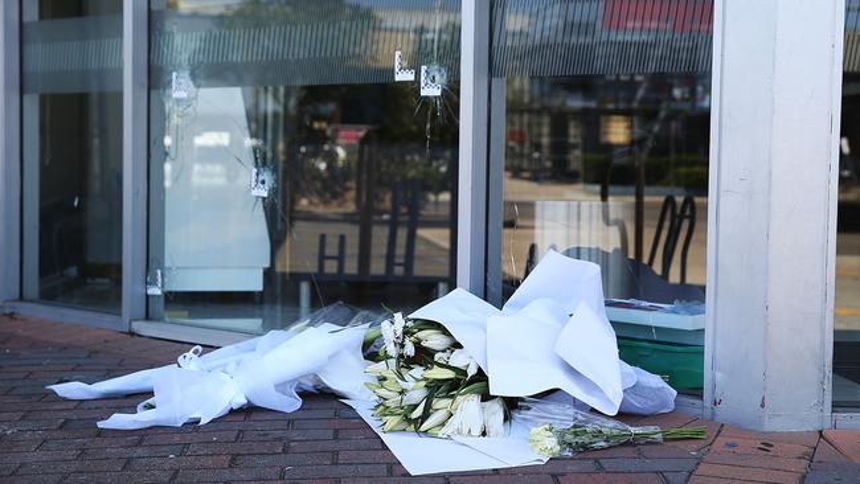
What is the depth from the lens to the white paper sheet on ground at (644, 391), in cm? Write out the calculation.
Edges: (623, 392), (677, 392)
True span across the line of sight ≈ 22.5 cm
Apparent span = 677 − 623 = 54 px
Focal length ≈ 1130 px
Distance from the camera = focal length × true span ÷ apparent span = 1130 × 22.5 ÷ 54 = 470.8 cm
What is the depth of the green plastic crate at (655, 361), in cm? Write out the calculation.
Edges: (619, 354), (704, 364)
True span across the line of sight ≈ 37.9 cm
Apparent span = √((704 − 619)² + (364 − 354)²) = 86 px
Distance from the camera = focal length × true span ÷ apparent span = 1130 × 37.9 ÷ 86 = 498.0 cm
